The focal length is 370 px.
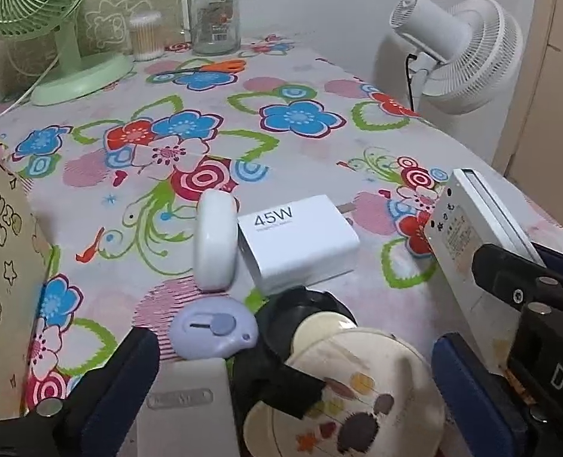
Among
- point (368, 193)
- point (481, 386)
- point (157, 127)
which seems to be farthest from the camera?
point (157, 127)

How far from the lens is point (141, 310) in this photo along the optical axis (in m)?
0.187

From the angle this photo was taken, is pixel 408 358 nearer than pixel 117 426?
No

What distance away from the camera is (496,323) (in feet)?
0.434

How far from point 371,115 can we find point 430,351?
25.8 cm

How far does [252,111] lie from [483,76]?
0.494 metres

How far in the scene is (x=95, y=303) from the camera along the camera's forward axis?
0.622ft

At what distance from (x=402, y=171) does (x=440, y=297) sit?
12.1 centimetres

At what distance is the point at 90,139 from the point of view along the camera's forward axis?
327mm

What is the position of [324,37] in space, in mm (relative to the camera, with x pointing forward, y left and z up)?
(717, -91, 412)

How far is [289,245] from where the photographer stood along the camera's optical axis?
0.186m

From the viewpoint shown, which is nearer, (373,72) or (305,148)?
(305,148)

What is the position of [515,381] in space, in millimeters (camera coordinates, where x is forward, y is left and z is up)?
(78, -62, -41)

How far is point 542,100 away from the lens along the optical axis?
3.023ft

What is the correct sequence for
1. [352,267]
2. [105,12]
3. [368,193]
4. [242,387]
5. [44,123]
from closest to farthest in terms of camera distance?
[242,387] → [352,267] → [368,193] → [44,123] → [105,12]

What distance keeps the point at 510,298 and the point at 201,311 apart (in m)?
0.138

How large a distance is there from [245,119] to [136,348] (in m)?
0.286

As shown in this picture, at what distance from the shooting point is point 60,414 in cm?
6.5

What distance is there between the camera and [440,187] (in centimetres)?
26.5

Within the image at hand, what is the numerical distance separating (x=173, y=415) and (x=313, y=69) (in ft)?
1.469

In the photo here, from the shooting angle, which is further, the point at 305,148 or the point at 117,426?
the point at 305,148

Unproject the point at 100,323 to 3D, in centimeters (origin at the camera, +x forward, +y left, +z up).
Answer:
(18.0, 10.0, -5.2)

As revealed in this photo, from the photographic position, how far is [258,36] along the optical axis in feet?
1.981
